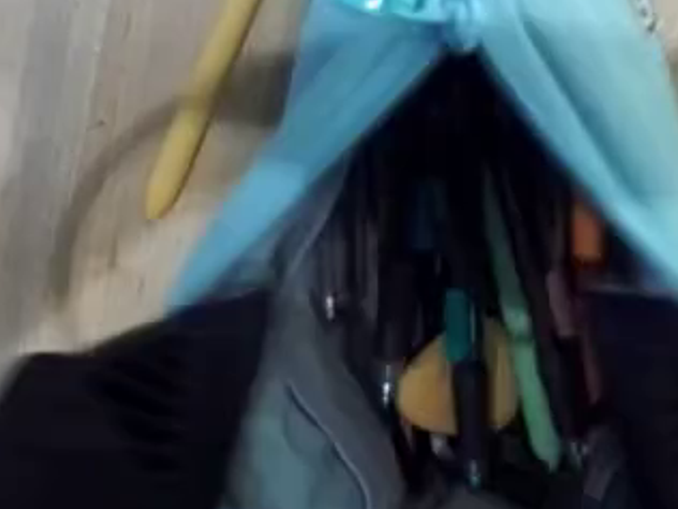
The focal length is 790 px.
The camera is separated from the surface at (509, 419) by 10.0 inches.
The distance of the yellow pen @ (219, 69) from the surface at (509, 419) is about 5.8 inches.
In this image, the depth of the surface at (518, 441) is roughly 10.1 inches.
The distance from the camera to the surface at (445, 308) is 9.3 inches.
